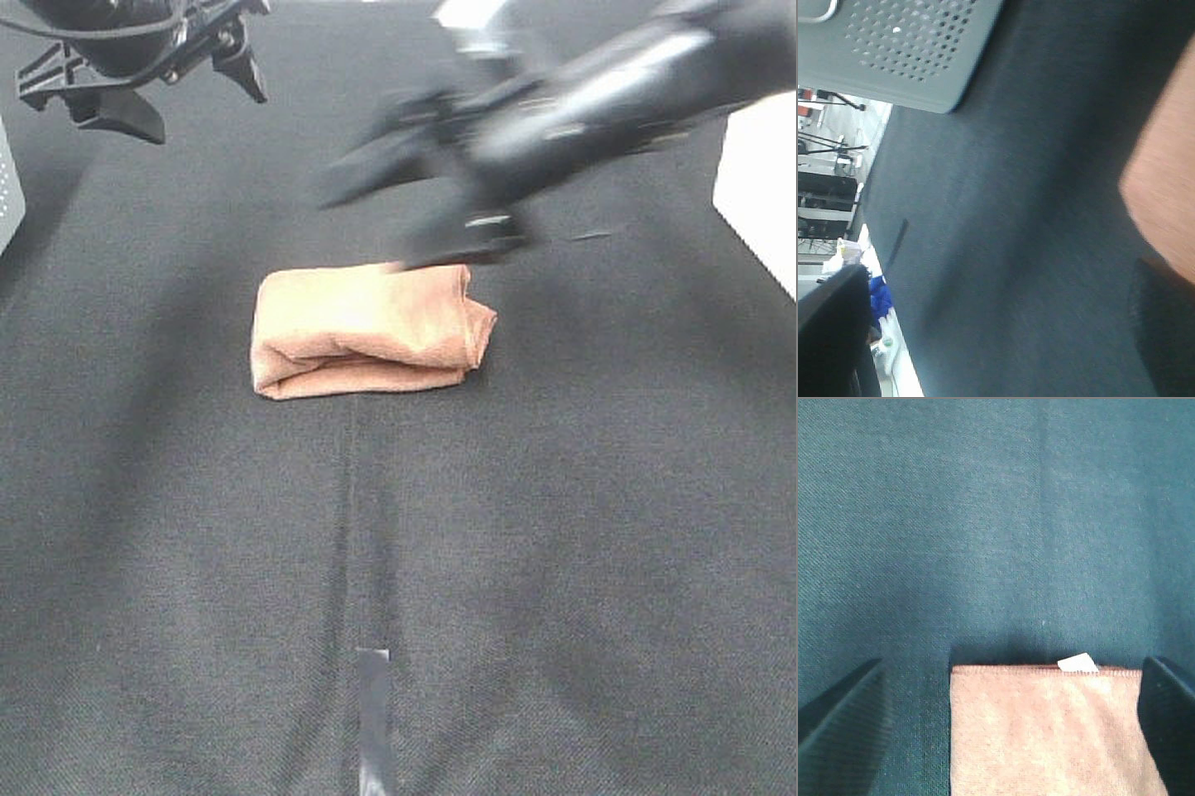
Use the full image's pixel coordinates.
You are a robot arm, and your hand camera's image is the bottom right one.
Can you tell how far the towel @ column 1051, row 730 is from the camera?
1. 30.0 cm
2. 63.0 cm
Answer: 1. 30.0 cm
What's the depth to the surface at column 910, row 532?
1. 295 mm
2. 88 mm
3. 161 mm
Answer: 1. 295 mm
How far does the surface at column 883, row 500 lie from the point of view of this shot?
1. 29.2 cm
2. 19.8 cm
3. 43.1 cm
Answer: 1. 29.2 cm
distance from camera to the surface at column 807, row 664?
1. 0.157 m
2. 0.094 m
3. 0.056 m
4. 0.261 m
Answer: 4. 0.261 m
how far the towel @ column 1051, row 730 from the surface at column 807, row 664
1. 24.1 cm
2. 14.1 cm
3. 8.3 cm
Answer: 2. 14.1 cm
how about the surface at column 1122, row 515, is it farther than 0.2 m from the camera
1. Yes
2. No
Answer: 1. Yes
